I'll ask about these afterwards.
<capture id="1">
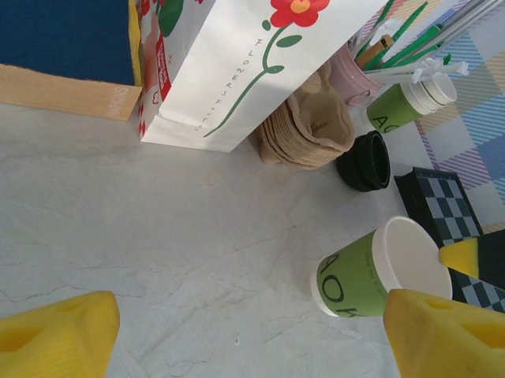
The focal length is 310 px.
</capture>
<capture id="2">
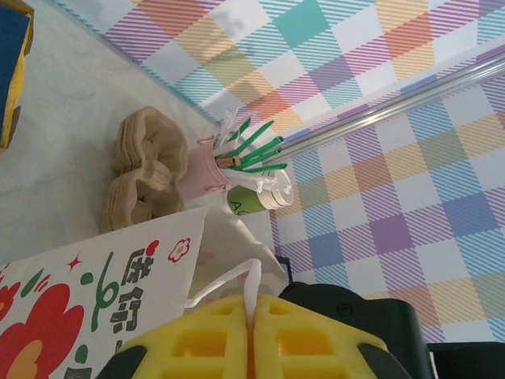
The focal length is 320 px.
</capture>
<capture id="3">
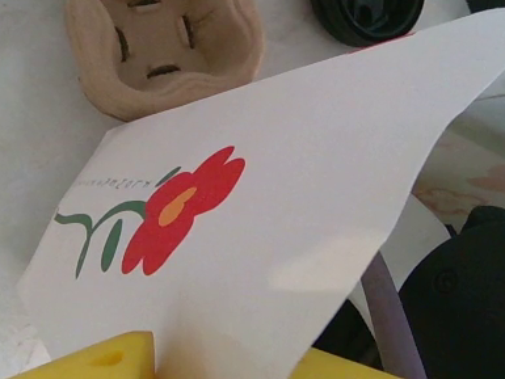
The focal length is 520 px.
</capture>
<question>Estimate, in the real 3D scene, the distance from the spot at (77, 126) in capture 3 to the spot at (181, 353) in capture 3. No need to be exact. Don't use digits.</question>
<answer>Two hundred seventy millimetres</answer>
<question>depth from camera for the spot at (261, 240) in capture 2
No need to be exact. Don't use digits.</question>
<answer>Eight hundred thirty-six millimetres</answer>
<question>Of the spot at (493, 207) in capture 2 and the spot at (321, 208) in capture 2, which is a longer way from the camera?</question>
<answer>The spot at (321, 208) in capture 2</answer>
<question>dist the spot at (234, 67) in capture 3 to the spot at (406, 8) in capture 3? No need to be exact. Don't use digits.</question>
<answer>One hundred eighty-six millimetres</answer>
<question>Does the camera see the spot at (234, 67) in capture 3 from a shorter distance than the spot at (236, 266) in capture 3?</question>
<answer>No</answer>
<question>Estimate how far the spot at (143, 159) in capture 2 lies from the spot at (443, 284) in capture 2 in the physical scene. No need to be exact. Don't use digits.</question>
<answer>Six hundred ninety-seven millimetres</answer>
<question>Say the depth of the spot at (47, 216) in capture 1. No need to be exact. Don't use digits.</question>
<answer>Two hundred fifty-seven millimetres</answer>
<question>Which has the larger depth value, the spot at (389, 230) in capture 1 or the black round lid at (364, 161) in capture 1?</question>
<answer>The black round lid at (364, 161) in capture 1</answer>
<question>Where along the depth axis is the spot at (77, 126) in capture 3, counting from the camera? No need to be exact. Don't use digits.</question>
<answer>Three hundred thirty-one millimetres</answer>
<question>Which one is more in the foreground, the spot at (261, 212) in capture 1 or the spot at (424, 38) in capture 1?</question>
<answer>The spot at (261, 212) in capture 1</answer>
